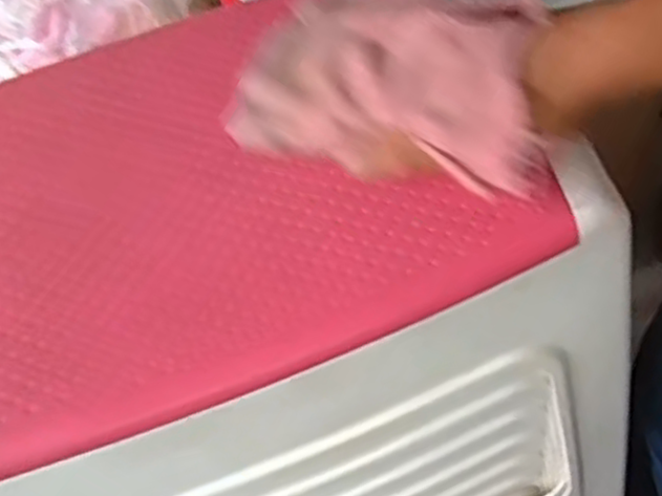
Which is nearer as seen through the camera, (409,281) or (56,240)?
(409,281)

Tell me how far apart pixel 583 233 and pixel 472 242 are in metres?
0.051

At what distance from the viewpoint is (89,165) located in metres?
0.410

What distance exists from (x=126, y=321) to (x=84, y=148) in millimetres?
114

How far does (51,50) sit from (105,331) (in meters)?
0.506

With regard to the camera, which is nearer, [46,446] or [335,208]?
[46,446]

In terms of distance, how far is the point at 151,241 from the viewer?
37.4cm

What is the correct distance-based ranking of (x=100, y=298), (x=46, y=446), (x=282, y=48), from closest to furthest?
(x=46, y=446) < (x=100, y=298) < (x=282, y=48)

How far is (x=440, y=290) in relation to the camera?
0.329 metres

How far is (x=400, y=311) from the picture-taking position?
32.9 centimetres

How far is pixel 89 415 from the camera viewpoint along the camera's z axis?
0.329 m

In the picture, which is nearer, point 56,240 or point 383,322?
point 383,322

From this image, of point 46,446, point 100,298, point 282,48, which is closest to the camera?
point 46,446

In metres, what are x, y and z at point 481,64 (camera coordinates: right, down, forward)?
(0.067, -0.082, 0.339)

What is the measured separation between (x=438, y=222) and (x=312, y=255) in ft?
0.191

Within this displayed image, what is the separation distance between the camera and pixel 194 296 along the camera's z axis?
348 mm

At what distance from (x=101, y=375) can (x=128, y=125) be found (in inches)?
5.81

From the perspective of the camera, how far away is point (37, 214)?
39.6 cm

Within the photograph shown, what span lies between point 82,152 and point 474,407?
0.242m

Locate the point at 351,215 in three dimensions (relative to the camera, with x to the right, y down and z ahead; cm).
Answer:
(1.0, -1.5, 36.1)

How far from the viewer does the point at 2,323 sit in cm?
36.0

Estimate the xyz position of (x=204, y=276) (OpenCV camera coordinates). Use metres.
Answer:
(-0.055, 0.012, 0.354)

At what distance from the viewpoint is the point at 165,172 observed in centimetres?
40.1
